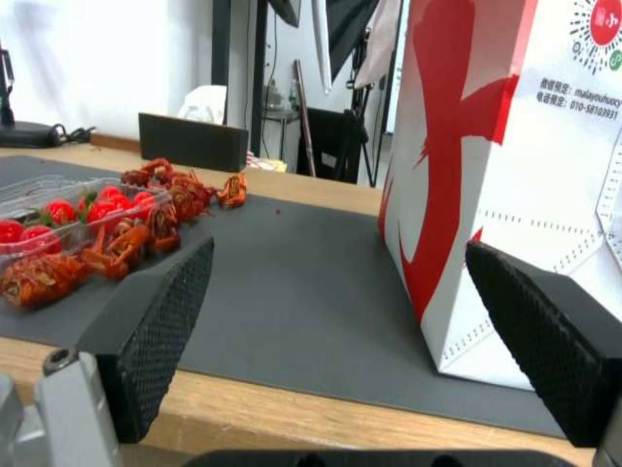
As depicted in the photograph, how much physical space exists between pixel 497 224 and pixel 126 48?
84.5cm

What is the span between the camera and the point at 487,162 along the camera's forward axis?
0.638 ft

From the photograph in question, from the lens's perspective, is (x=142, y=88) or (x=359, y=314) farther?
(x=142, y=88)

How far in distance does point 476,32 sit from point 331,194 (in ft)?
1.563

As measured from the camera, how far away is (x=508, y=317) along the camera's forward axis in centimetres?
10.0

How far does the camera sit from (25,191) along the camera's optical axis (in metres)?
0.437

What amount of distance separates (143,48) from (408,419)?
82.1 cm

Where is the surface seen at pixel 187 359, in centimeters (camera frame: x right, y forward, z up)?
(-8.6, 21.4, -6.4)

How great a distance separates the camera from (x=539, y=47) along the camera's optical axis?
180mm

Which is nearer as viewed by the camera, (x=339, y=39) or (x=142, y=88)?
(x=142, y=88)

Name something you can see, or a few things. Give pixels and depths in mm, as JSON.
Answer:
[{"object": "bag", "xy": [518, 161], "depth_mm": 194}]

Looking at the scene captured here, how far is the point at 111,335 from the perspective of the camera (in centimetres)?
7.2

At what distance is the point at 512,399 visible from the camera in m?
0.219

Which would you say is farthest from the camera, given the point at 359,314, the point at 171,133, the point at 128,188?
the point at 171,133

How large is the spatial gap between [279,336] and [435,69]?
0.694ft

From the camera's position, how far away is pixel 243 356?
0.224m

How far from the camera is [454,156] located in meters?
0.230

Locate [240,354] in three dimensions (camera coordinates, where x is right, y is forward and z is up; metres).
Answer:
(-0.052, 0.225, -0.064)
